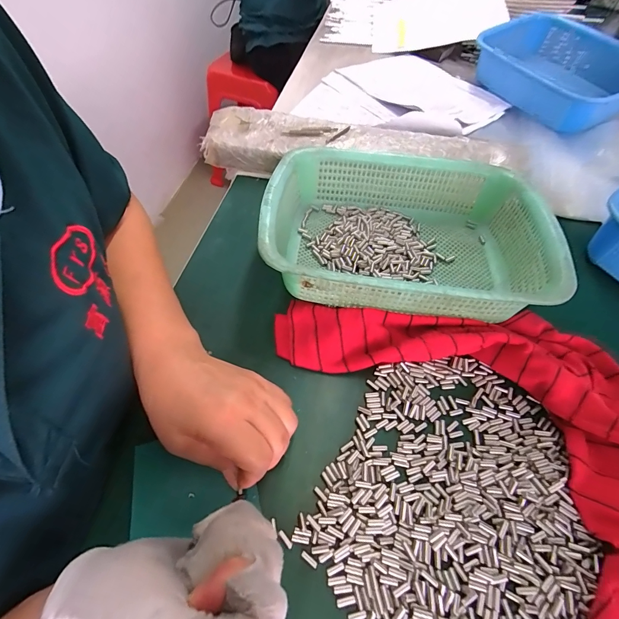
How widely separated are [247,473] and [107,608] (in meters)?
0.11

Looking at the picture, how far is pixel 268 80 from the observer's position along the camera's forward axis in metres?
1.27

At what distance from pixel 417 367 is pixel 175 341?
8.89 inches

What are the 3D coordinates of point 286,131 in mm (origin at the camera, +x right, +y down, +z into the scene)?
(-35, -265, 514)

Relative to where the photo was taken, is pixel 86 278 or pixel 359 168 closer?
pixel 86 278

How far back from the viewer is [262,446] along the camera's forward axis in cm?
24.9

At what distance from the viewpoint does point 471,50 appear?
78.7cm

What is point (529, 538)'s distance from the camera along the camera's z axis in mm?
263

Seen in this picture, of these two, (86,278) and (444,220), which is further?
(444,220)

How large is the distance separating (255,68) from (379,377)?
1.35 m

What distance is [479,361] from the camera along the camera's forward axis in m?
0.35

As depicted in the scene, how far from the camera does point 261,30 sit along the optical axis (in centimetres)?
112.5

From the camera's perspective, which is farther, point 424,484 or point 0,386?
point 424,484

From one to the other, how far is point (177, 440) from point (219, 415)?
40 millimetres

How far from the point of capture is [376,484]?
0.28 metres

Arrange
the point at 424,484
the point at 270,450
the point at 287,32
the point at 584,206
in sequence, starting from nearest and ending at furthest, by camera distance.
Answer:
the point at 270,450
the point at 424,484
the point at 584,206
the point at 287,32

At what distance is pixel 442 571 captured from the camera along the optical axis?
25.1 centimetres

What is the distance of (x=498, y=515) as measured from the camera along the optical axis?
0.894ft

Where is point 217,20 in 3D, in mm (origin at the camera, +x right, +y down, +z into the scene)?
(-343, -1082, 1295)

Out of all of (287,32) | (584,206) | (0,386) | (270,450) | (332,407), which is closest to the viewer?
(0,386)

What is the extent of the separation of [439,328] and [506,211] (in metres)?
0.19

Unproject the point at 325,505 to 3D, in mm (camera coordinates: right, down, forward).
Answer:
(12, 154, 271)

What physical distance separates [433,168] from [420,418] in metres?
0.30
